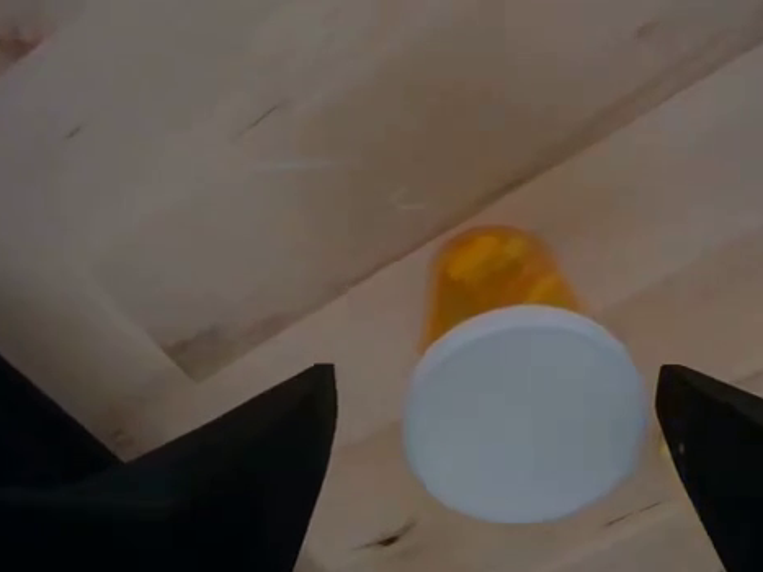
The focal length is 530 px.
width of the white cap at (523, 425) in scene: 43 millimetres
